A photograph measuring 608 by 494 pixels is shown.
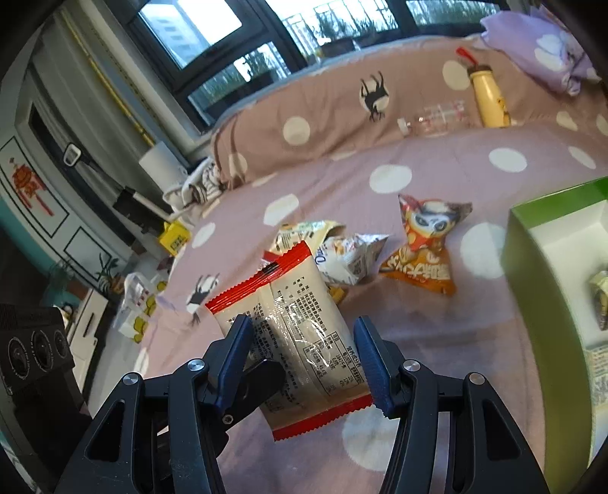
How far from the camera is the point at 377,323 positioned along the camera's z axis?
20.3 cm

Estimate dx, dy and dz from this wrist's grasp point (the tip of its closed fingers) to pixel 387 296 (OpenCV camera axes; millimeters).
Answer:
(81, -2, 85)

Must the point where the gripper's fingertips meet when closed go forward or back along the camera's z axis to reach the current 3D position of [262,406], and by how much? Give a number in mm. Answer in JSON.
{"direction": "back", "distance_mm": 18}

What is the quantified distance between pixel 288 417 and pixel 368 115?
52.5 centimetres

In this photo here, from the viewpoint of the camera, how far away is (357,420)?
0.501 feet

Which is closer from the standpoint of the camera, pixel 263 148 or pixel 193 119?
pixel 263 148

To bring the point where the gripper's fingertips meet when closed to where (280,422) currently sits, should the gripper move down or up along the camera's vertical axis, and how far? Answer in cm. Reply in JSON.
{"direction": "down", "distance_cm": 5.4}

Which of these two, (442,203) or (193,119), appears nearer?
(442,203)

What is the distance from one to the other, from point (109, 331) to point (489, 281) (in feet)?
7.418

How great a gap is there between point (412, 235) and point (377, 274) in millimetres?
65

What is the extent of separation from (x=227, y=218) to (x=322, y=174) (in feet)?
0.724

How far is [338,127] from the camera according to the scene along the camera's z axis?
45.7 centimetres

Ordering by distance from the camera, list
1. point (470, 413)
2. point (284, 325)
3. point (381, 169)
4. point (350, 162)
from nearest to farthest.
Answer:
point (470, 413)
point (284, 325)
point (381, 169)
point (350, 162)

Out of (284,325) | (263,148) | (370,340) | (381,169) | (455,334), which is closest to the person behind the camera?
(370,340)

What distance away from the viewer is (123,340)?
1218 millimetres

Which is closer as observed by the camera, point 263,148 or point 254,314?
point 254,314

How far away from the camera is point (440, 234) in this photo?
0.174m

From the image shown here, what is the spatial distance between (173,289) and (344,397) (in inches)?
16.12

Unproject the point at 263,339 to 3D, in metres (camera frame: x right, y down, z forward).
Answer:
(-0.021, 0.042, 0.118)

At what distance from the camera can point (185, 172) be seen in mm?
981

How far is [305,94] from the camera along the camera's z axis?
0.434 meters

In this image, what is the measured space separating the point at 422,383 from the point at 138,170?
1.523 meters

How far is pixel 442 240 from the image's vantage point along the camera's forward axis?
0.186 meters

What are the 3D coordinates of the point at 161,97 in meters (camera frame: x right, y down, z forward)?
(-0.743, -0.857, 0.848)

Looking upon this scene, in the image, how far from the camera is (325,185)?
38.3 centimetres

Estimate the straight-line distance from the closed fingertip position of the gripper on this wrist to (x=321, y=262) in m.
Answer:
0.114

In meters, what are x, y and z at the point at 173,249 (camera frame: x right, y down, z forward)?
(-0.515, -0.044, 0.841)
